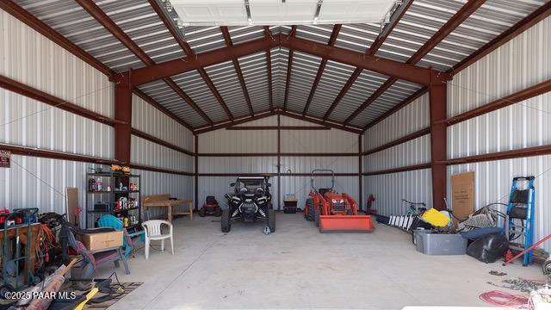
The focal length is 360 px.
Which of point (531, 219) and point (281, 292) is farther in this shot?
point (531, 219)

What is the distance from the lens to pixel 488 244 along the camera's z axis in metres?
6.34

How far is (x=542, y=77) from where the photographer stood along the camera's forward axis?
6.04 m

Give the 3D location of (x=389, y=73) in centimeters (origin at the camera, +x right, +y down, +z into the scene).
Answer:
(297, -212, 943)

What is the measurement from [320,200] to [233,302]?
24.2 ft

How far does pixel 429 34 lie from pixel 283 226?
7.06 metres

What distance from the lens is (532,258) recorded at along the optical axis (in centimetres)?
612

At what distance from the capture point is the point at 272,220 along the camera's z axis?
396 inches

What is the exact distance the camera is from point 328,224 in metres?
9.80

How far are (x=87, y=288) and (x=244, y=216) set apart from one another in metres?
5.49

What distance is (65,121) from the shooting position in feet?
24.2

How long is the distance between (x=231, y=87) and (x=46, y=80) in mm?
6905

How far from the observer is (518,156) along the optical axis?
6.67m

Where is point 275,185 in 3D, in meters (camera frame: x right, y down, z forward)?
(-0.02, 1.52, 17.98)

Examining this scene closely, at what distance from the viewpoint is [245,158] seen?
59.4ft

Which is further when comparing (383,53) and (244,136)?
(244,136)

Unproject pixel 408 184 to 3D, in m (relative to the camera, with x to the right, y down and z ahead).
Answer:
(4.44, 0.99, 12.09)

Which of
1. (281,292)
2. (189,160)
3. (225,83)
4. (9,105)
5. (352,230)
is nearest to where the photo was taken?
(281,292)

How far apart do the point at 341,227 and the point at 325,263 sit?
3.49 m

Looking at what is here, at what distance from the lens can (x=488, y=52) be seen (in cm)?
754

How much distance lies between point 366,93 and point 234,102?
5390 millimetres

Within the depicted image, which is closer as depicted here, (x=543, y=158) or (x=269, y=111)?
(x=543, y=158)

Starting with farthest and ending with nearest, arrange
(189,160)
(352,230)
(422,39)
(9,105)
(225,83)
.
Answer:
(189,160) → (225,83) → (352,230) → (422,39) → (9,105)
